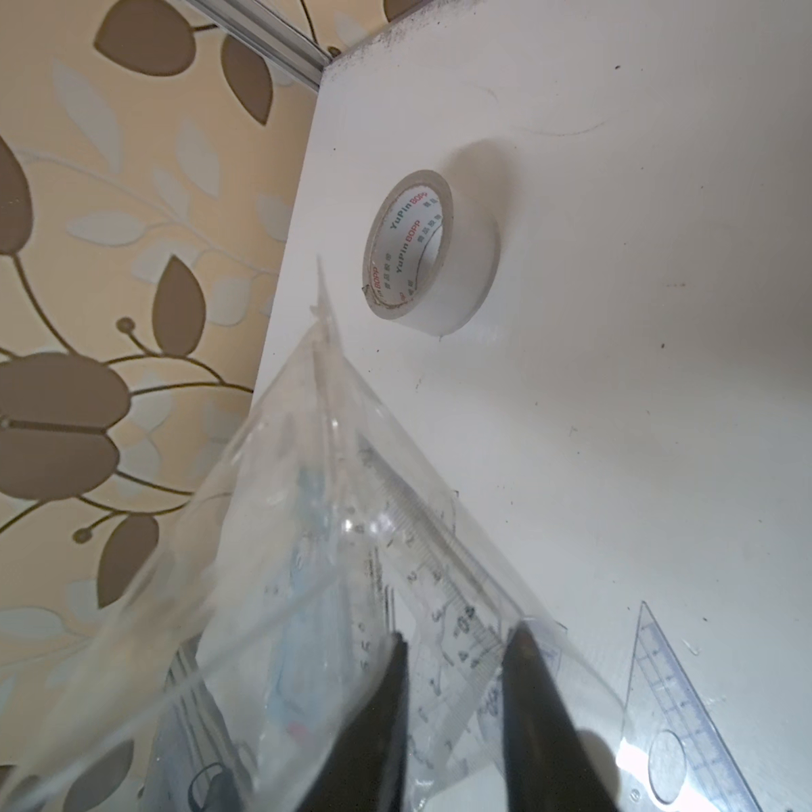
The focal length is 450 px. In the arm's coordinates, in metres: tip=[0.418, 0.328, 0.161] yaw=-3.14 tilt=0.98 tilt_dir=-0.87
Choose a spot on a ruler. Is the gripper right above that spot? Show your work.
Ruler: at (675, 756)
Spot straight below the gripper: (684, 582)
Error right in the image ~ -0.010 m
Error up in the image ~ -0.068 m
Image right, in the arm's axes = (cos(yaw), sin(yaw)) = (cos(-3.14), sin(-3.14)) = (-1.000, -0.002)
Image up, in the arm's axes = (-sin(yaw), cos(yaw)) = (0.002, -1.000)
Move = error right * image right + error up * image up = -0.010 * (-1.000, -0.002) + (-0.068) * (0.002, -1.000) = (0.010, 0.068) m
New position = tip + move = (0.418, 0.328) + (0.010, 0.068) = (0.428, 0.396) m
Distance to move = sqrt(0.010**2 + 0.068**2) = 0.069 m
Lined up (within 0.02 m)? 0.069 >= 0.02, so no
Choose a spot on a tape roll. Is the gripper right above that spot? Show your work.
Tape roll: at (427, 302)
Spot straight below the gripper: (684, 582)
Error right in the image ~ -0.125 m
Error up in the image ~ 0.148 m
Image right, in the arm's axes = (cos(yaw), sin(yaw)) = (cos(-3.14), sin(-3.14)) = (-1.000, -0.002)
Image up, in the arm's axes = (-sin(yaw), cos(yaw)) = (0.002, -1.000)
Move = error right * image right + error up * image up = -0.125 * (-1.000, -0.002) + 0.148 * (0.002, -1.000) = (0.125, -0.148) m
New position = tip + move = (0.418, 0.328) + (0.125, -0.148) = (0.543, 0.180) m
Distance to move = sqrt(0.125**2 + (-0.148)**2) = 0.194 m
Lined up (within 0.02 m)? 0.194 >= 0.02, so no
